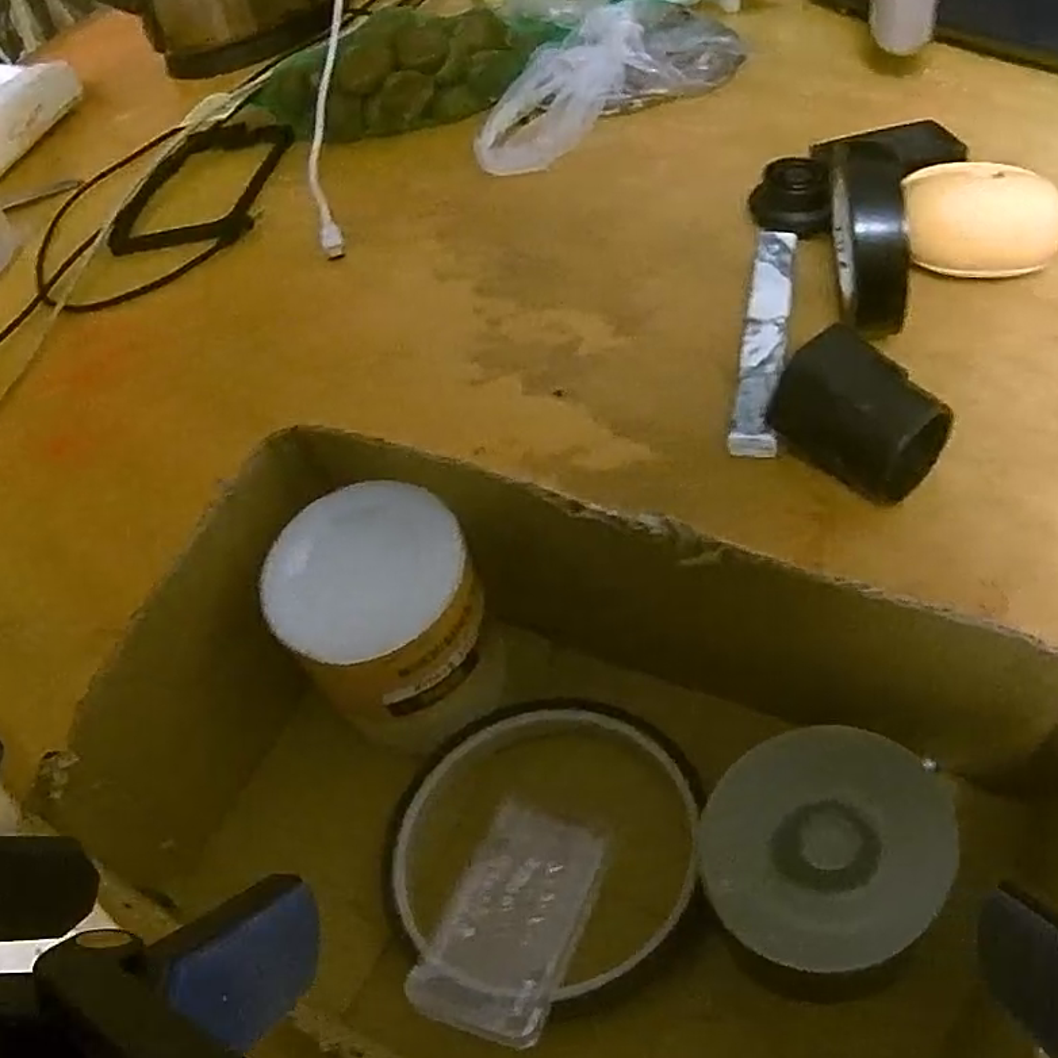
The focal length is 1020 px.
Before I do anything, I need to know how wide the grey disc at (827, 844) is. Answer in a sentence.
Answer: Edge to edge, the grey disc at (827, 844) spans 5.7 cm.
Depth to the grey disc at (827, 844), please. Answer in a sentence.
Answer: Along the camera's viewing axis, the grey disc at (827, 844) is 21.4 cm out.
